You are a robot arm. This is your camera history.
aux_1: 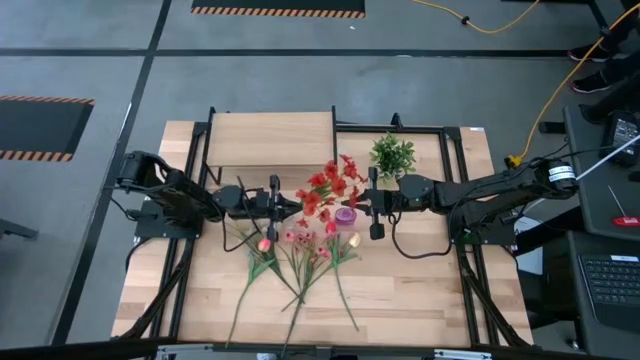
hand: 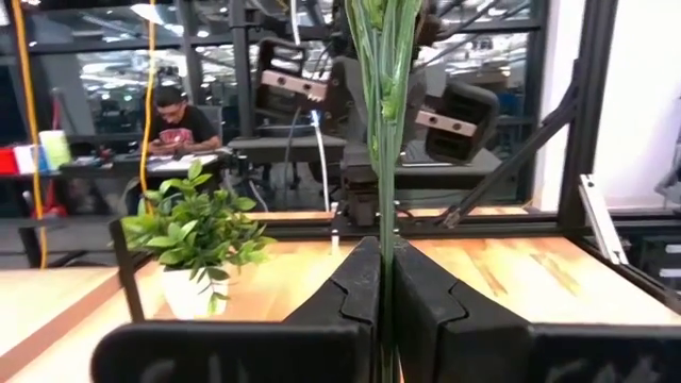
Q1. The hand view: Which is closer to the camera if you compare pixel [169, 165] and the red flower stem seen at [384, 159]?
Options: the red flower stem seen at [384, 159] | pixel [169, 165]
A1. the red flower stem seen at [384, 159]

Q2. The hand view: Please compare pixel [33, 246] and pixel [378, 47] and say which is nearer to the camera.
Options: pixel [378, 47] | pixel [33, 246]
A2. pixel [378, 47]

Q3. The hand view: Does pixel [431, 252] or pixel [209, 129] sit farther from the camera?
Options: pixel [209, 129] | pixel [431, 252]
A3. pixel [209, 129]

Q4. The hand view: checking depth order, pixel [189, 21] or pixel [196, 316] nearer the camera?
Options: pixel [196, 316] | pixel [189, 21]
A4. pixel [196, 316]

